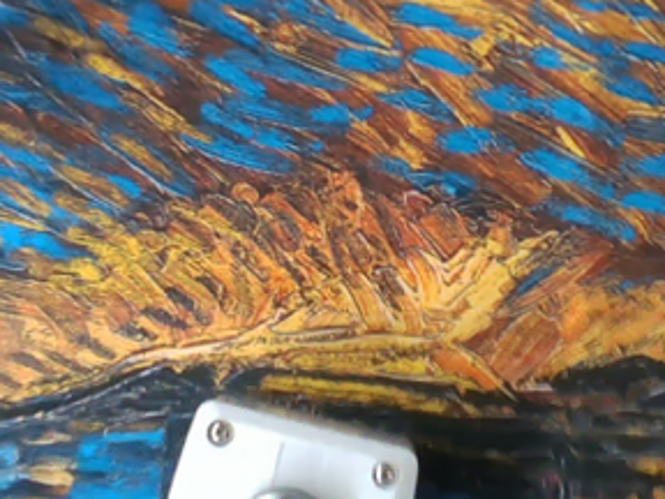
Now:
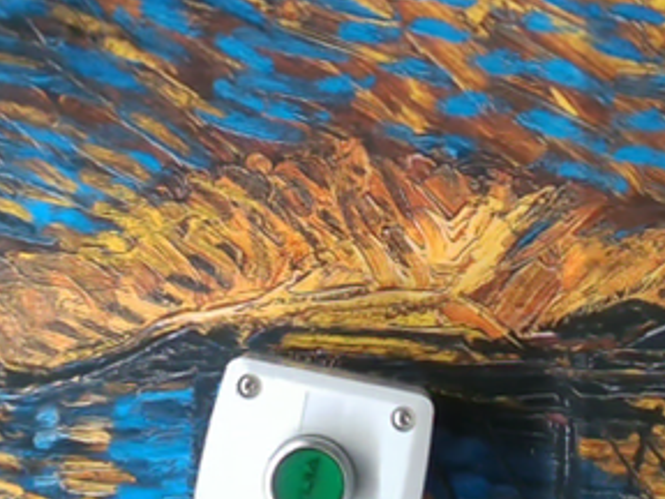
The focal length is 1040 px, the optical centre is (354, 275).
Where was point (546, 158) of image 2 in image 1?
[549, 201]
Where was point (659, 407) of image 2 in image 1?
[661, 472]
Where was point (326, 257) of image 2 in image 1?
[312, 296]
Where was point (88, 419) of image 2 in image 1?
[51, 459]
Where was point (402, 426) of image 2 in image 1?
[384, 482]
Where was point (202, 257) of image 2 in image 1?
[180, 290]
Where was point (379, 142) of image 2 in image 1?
[374, 176]
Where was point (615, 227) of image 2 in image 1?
[621, 277]
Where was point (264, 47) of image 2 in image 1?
[256, 71]
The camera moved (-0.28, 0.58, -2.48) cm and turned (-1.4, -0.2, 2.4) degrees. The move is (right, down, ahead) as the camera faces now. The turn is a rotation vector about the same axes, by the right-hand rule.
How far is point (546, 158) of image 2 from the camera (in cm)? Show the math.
Match in image 1: (549, 201)
Lens distortion: small
Without the rotation = (549, 201) rotated by (1.4, 0.2, -2.4) degrees = (549, 167)
Shift in y = 167 − 158 = 9 px, too small to triangulate
Estimated depth ≈ 41.9 cm
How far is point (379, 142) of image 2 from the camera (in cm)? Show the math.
Match in image 1: (374, 176)
Lens distortion: small
Without the rotation = (374, 176) rotated by (1.4, 0.2, -2.4) degrees = (373, 149)
Shift in y = 149 − 142 = 7 px, too small to triangulate
Estimated depth ≈ 42.1 cm
